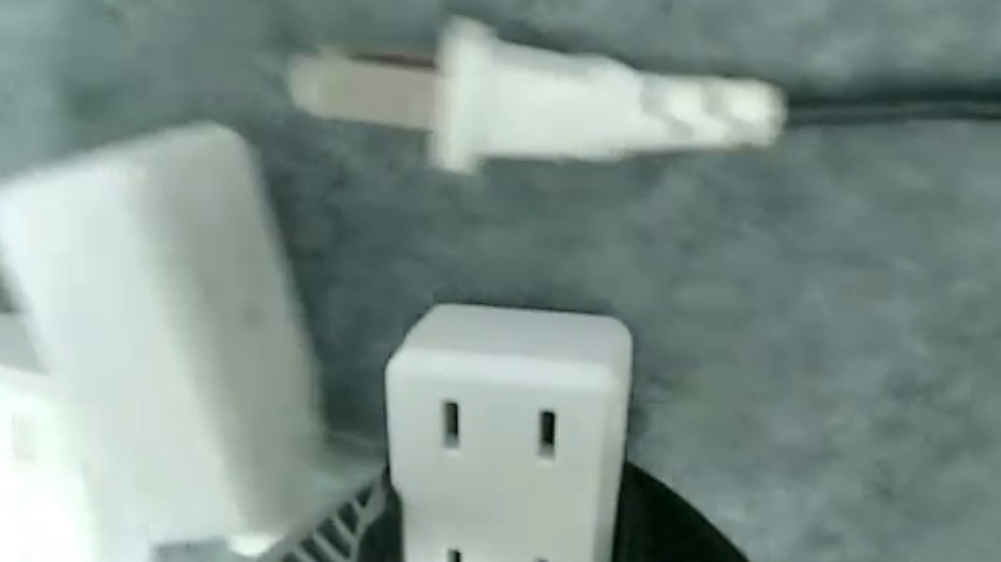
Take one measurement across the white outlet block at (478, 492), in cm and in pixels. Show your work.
Actual span ~ 3.0 cm
Opposite edges: (395, 486), (614, 503)
Span in the image = sqrt((614 - 395)**2 + (503 - 486)**2) = 220 px
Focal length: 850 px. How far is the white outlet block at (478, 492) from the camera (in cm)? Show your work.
Depth = focal length * actual span / span in the image = 850 * 3.0 / 220 = 11.6 cm
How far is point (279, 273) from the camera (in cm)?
13.4
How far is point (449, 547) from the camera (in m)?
0.119
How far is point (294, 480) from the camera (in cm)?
13.6
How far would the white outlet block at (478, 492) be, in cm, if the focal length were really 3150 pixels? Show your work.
Depth = focal length * actual span / span in the image = 3150 * 3.0 / 220 = 43.0 cm
